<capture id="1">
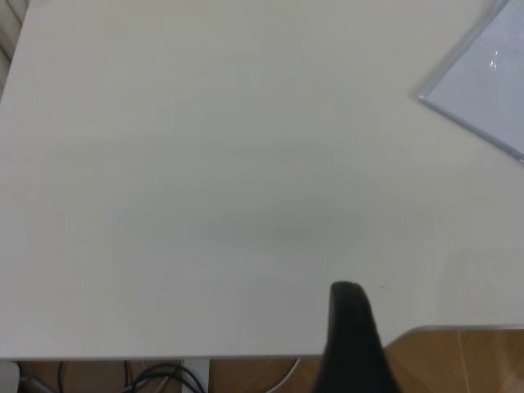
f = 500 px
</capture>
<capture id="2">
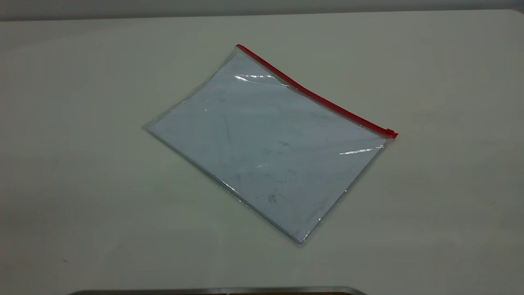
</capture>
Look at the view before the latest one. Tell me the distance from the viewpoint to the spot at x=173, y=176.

20.5 inches

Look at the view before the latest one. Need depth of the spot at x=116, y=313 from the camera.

18.2 inches

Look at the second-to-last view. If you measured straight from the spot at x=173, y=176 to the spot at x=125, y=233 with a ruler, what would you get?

3.0 inches

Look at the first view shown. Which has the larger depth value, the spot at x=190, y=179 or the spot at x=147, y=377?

The spot at x=147, y=377

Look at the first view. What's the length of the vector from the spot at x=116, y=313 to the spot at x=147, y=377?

30.5 inches

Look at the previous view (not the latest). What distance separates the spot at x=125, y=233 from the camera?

19.5 inches

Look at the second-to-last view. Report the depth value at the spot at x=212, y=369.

47.3 inches

